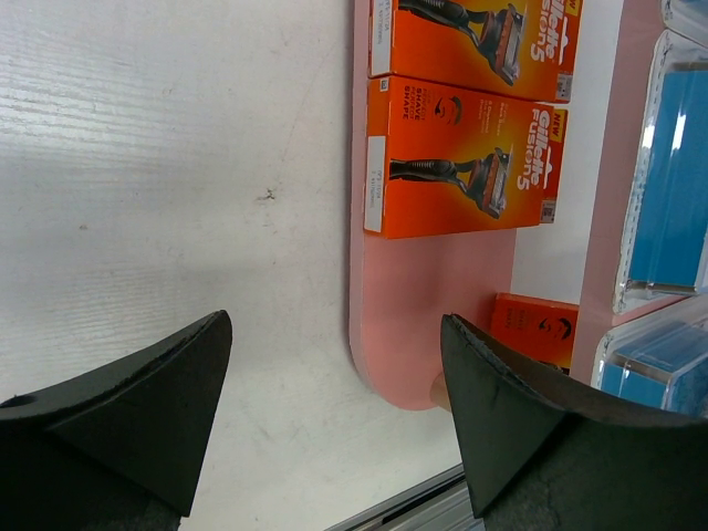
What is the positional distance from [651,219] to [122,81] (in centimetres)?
25.1

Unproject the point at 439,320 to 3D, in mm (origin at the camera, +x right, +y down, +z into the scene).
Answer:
(74, 42, 367)

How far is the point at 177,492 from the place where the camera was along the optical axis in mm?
105

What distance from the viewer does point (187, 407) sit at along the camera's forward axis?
110 mm

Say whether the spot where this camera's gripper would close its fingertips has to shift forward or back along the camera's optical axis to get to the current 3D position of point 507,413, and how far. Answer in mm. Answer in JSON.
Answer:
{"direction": "back", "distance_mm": 62}

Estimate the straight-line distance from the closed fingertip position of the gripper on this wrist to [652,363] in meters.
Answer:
0.124

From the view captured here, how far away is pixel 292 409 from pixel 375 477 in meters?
0.130

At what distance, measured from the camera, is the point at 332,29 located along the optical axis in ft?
0.930

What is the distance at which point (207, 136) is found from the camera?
25.2cm

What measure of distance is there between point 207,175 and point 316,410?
0.197 m

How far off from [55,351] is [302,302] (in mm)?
150

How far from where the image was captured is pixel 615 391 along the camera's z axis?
6.82 inches

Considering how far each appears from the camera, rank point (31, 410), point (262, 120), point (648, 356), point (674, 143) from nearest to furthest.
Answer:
point (31, 410)
point (674, 143)
point (648, 356)
point (262, 120)

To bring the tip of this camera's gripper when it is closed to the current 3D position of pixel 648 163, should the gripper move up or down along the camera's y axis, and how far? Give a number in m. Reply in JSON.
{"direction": "up", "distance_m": 0.056}

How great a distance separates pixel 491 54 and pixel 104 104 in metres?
0.249

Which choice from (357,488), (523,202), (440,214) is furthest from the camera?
(357,488)

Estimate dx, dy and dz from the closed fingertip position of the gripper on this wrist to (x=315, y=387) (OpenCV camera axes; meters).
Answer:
(-0.023, 0.074, 0.189)

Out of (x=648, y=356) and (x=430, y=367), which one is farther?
(x=430, y=367)

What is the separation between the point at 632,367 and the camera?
0.553ft

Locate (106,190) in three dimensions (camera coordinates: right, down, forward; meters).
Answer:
(-0.130, -0.042, 0.229)

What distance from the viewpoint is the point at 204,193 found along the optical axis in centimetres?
25.8

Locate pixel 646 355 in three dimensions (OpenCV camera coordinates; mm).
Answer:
(118, 34, 172)

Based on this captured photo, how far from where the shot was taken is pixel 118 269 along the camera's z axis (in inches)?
9.45

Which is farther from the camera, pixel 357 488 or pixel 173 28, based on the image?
pixel 357 488

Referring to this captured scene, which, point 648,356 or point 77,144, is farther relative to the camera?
point 77,144

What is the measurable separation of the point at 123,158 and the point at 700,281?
266 millimetres

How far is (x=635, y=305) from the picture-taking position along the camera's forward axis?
17.7 cm
